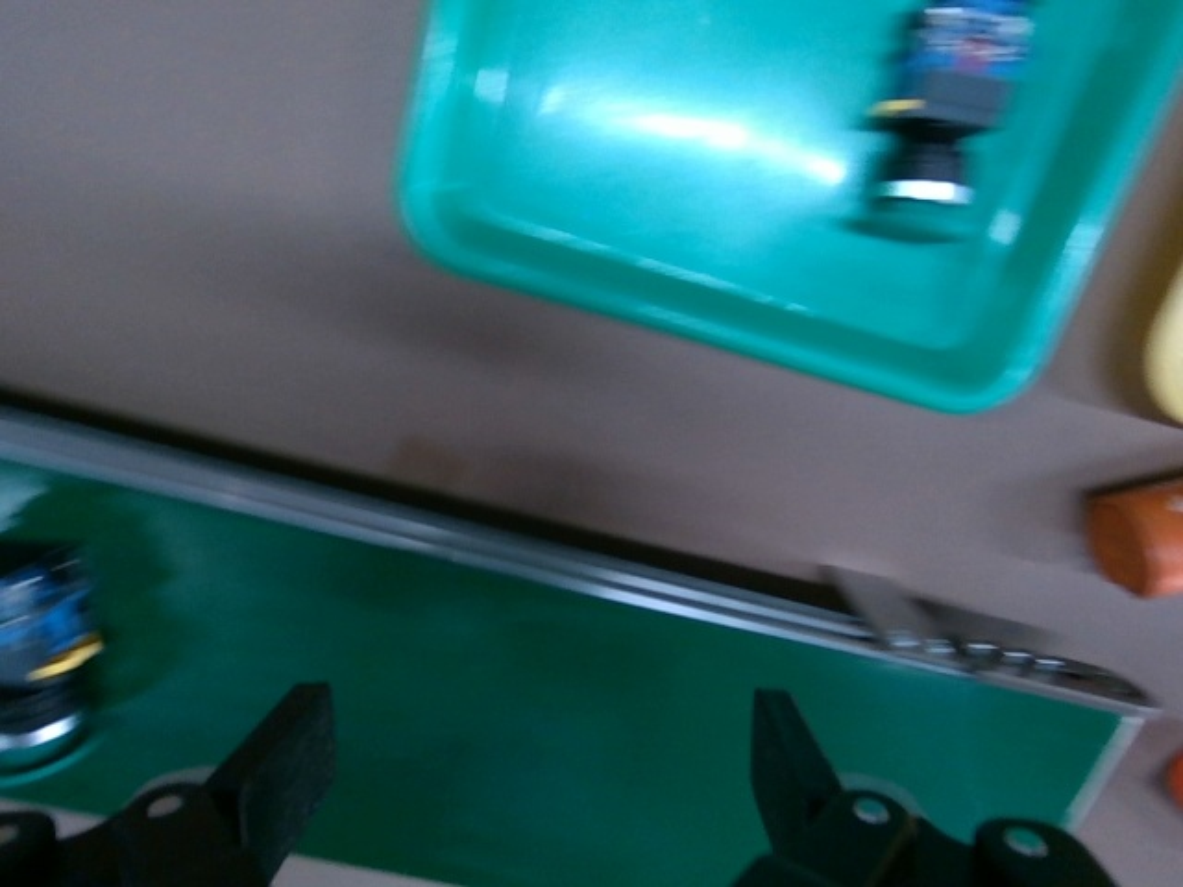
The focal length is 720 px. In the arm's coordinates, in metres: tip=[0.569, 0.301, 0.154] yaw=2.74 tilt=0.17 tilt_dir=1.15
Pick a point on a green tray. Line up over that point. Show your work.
Green tray: at (647, 161)
Where the gripper would land: (568, 480)
Gap right in the picture ≈ 0.033 m
Gap up in the picture ≈ 0.131 m
Picture right, in the arm's axes = (cos(yaw), sin(yaw)) = (cos(2.74), sin(2.74)) = (-0.920, 0.391)
Picture up, in the arm's axes = (-sin(yaw), cos(yaw)) = (-0.391, -0.920)
Move = gap right * picture right + gap up * picture up = 0.033 * (-0.920, 0.391) + 0.131 * (-0.391, -0.920) = (-0.082, -0.108) m
Target = tip + move = (0.569, 0.301) + (-0.082, -0.108) = (0.487, 0.193) m
Distance to move = sqrt((-0.082)^2 + (-0.108)^2) = 0.136 m
Lined up before the move (within 0.02 m)? 0.136 >= 0.02, so no
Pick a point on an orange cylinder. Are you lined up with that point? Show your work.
Orange cylinder: at (1135, 525)
Where the gripper would land: (568, 480)
Gap right in the picture ≈ 0.237 m
Gap up in the picture ≈ -0.015 m
Picture right, in the arm's axes = (cos(yaw), sin(yaw)) = (cos(2.74), sin(2.74)) = (-0.920, 0.391)
Picture up, in the arm's axes = (-sin(yaw), cos(yaw)) = (-0.391, -0.920)
Move = gap right * picture right + gap up * picture up = 0.237 * (-0.920, 0.391) + (-0.015) * (-0.391, -0.920) = (-0.212, 0.106) m
Target = tip + move = (0.569, 0.301) + (-0.212, 0.106) = (0.357, 0.407) m
Distance to move = sqrt((-0.212)^2 + 0.106^2) = 0.237 m
Lined up (within 0.02 m)? 0.237 >= 0.02, so no
